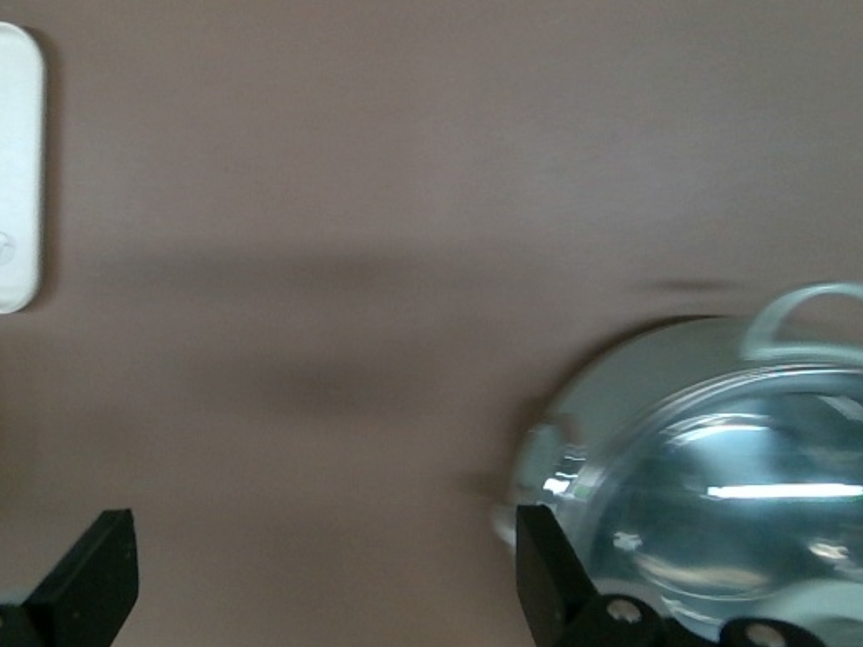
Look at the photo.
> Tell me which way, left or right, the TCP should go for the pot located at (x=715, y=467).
right
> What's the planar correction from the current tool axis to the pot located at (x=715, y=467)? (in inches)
right by 8.9 inches, then down by 3.1 inches
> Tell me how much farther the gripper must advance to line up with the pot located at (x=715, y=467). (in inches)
8.6 inches
